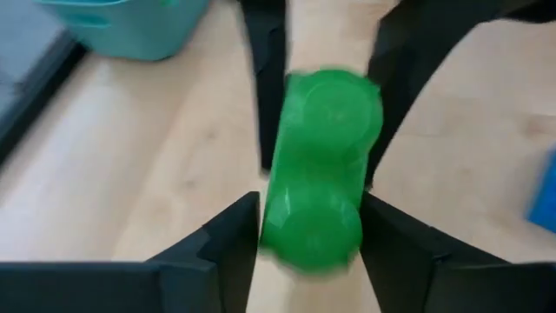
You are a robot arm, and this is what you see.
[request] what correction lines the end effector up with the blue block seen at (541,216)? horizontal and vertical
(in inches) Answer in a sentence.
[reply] The lateral and vertical move bringing the gripper in line with the blue block seen at (541,216) is 6.3 in to the right and 1.7 in down.
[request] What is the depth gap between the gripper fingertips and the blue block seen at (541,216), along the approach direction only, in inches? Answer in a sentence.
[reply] The forward offset of the blue block seen at (541,216) from the gripper's fingertips along the approach axis is 2.5 in.
